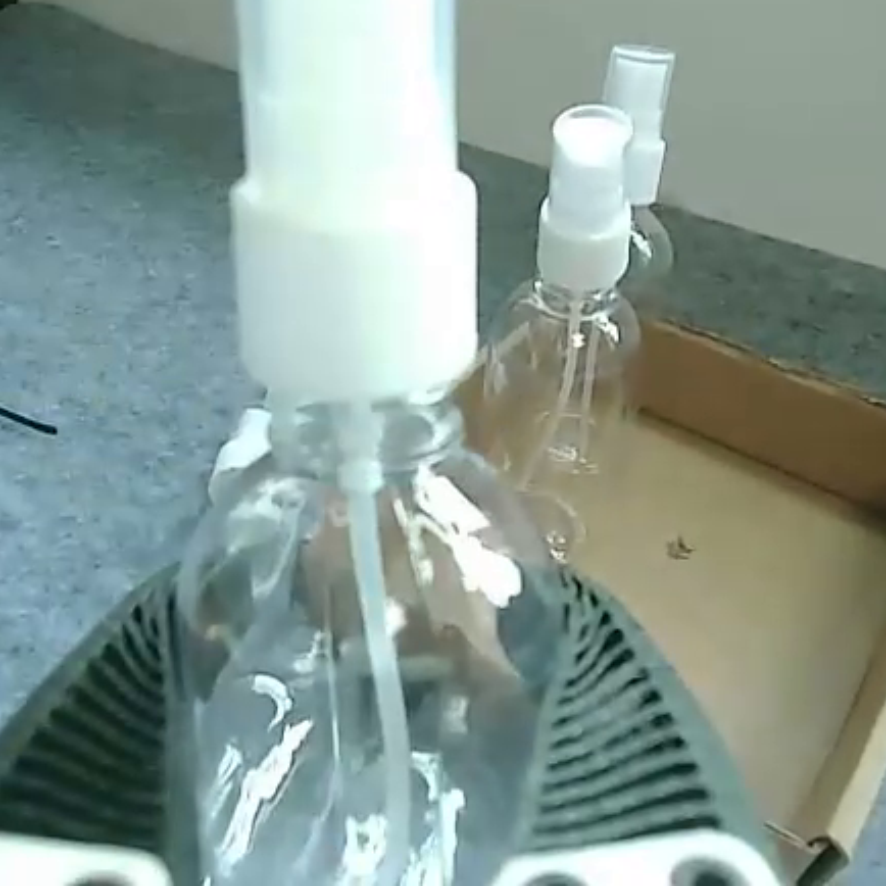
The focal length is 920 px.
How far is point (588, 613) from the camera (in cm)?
10.5
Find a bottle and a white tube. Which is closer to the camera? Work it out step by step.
Bottle: at (564, 335), depth ≈ 24.4 cm
White tube: at (360, 472), depth ≈ 9.2 cm
Depths: 9.2 < 24.4
Answer: white tube
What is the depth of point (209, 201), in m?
0.475
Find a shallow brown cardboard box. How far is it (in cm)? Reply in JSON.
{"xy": [791, 517], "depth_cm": 31.4}
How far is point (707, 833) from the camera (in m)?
0.077
